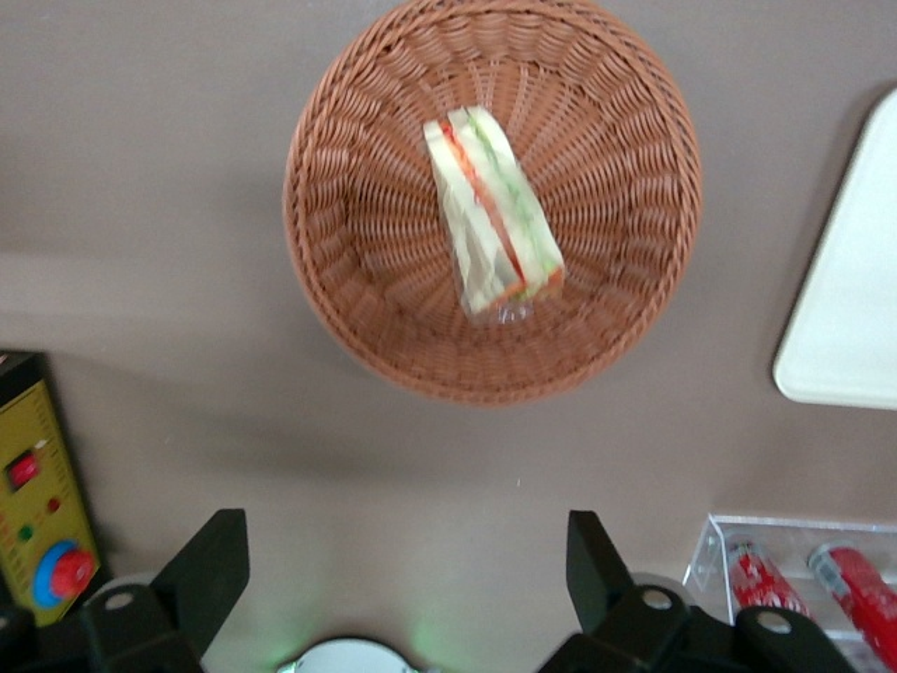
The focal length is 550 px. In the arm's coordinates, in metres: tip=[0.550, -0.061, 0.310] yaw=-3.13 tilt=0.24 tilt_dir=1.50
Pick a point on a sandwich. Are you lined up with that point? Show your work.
Sandwich: at (509, 260)
Spot straight below the gripper: (441, 265)
Gap right in the image ≈ 0.044 m
Gap up in the image ≈ 0.030 m
Image right, in the arm's axes = (cos(yaw), sin(yaw)) = (cos(-3.13), sin(-3.13)) = (-1.000, -0.012)
Image up, in the arm's axes = (-sin(yaw), cos(yaw)) = (0.012, -1.000)
Move = gap right × image right + gap up × image up = 0.044 × (-1.000, -0.012) + 0.030 × (0.012, -1.000) = (-0.044, -0.031) m
Target = tip + move = (0.550, -0.061) + (-0.044, -0.031) = (0.506, -0.092) m
Length of the move = √((-0.044)² + (-0.031)²) = 0.054 m
Lined up (within 0.02 m)? 0.054 ≥ 0.02, so no
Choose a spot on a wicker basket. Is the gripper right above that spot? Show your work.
Wicker basket: at (586, 104)
Spot straight below the gripper: (441, 265)
Gap right in the image ≈ 0.106 m
Gap up in the image ≈ 0.117 m
Image right, in the arm's axes = (cos(yaw), sin(yaw)) = (cos(-3.13), sin(-3.13)) = (-1.000, -0.012)
Image up, in the arm's axes = (-sin(yaw), cos(yaw)) = (0.012, -1.000)
Move = gap right × image right + gap up × image up = 0.106 × (-1.000, -0.012) + 0.117 × (0.012, -1.000) = (-0.105, -0.118) m
Target = tip + move = (0.550, -0.061) + (-0.105, -0.118) = (0.445, -0.179) m
Length of the move = √((-0.105)² + (-0.118)²) = 0.158 m
Lined up (within 0.02 m)? 0.158 ≥ 0.02, so no
